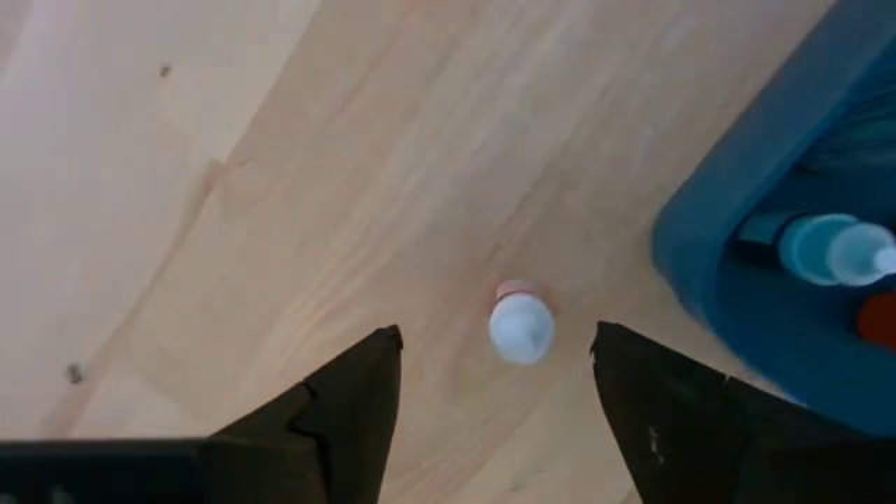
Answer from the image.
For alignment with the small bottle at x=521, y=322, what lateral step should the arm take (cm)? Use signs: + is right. 0.9
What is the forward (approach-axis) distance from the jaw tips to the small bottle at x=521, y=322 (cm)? 1.3
